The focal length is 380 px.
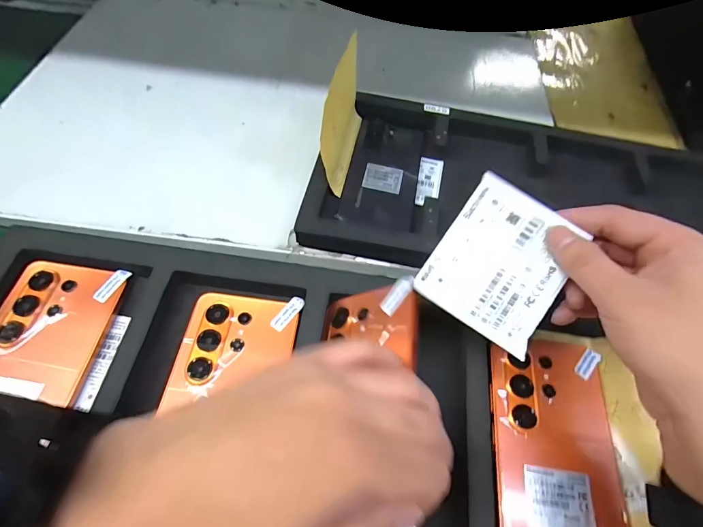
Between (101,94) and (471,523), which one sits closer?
(471,523)

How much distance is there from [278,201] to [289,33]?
1.134 feet

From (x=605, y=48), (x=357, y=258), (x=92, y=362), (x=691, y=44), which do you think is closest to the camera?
(x=92, y=362)

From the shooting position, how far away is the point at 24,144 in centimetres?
43.4

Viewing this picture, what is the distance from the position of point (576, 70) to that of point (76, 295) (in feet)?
2.427

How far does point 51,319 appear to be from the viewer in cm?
26.9

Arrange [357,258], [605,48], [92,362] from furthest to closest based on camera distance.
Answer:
[605,48] > [357,258] > [92,362]

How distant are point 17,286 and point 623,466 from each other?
1.438 feet

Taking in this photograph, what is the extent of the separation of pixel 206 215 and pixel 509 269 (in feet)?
1.019

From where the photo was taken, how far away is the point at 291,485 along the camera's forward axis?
0.133 meters

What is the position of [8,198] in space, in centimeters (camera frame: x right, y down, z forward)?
(-35.7, -6.8, 39.5)

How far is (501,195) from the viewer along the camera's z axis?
0.232 meters

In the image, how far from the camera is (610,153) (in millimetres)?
454

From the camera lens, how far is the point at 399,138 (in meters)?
0.449

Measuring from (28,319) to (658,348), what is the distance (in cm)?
37.6

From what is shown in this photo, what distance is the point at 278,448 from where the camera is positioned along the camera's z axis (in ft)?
0.464

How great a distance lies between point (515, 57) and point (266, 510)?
0.675 m

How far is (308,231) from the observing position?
14.44 inches

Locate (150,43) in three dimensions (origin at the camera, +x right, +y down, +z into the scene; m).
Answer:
(-0.292, -0.320, 0.552)

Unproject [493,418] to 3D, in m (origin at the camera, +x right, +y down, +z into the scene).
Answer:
(0.096, 0.105, 0.256)

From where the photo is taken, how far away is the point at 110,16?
1.872 ft

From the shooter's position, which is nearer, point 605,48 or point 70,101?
point 70,101

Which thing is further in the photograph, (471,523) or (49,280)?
(49,280)
